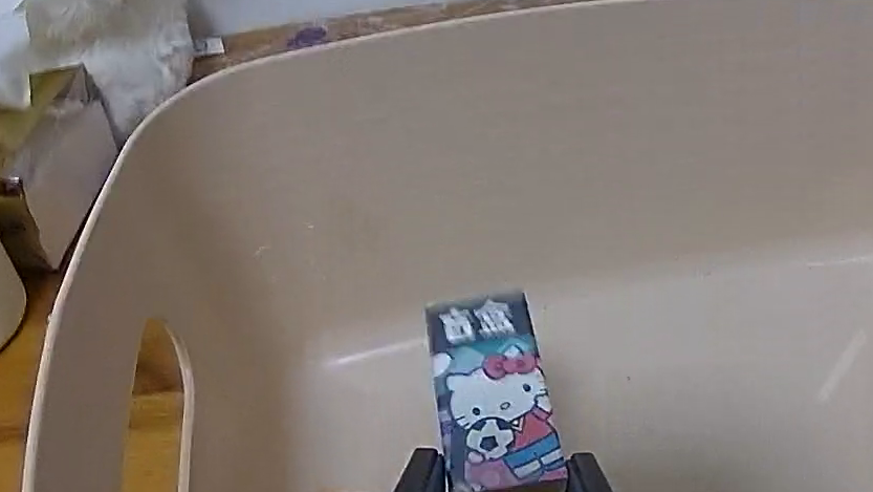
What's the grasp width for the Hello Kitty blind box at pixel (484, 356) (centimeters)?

I'd say 2.3 cm.

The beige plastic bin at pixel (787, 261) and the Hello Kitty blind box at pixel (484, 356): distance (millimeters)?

I'd say 182 mm.

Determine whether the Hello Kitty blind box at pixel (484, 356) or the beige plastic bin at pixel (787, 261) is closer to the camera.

The closer one is the Hello Kitty blind box.

